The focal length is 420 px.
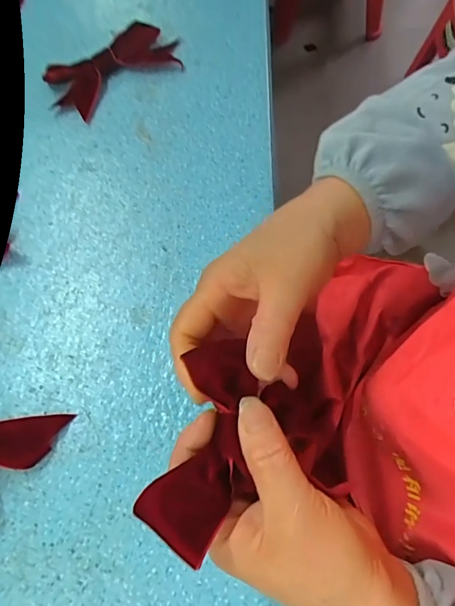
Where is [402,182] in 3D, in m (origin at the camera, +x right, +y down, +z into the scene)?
(0.105, -0.073, 0.253)

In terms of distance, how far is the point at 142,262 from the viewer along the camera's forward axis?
35.3cm

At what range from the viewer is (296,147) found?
1657 mm

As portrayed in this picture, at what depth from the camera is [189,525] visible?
0.621ft

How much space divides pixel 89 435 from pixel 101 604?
10.5cm

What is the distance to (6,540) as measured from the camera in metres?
0.282

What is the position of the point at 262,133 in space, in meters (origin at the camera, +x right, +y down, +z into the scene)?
(0.033, -0.159, 0.392)

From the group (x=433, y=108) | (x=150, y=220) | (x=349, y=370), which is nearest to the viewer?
(x=433, y=108)

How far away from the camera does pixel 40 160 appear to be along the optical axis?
0.398 metres

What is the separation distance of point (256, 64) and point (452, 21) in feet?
2.208

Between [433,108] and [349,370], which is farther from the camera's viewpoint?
[349,370]

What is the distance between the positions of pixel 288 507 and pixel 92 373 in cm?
18.9

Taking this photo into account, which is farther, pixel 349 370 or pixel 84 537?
pixel 349 370

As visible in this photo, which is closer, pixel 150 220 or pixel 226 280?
pixel 226 280

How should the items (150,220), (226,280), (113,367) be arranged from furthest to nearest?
(150,220), (113,367), (226,280)

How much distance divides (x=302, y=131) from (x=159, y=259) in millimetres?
1453

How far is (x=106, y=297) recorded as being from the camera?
13.49 inches

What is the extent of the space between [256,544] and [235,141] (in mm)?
329

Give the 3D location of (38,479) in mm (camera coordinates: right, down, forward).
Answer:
(-133, 124, 295)

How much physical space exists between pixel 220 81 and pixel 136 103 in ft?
0.280

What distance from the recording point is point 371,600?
0.182m

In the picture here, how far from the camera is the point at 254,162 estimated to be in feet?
1.250

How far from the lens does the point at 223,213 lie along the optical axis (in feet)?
1.198
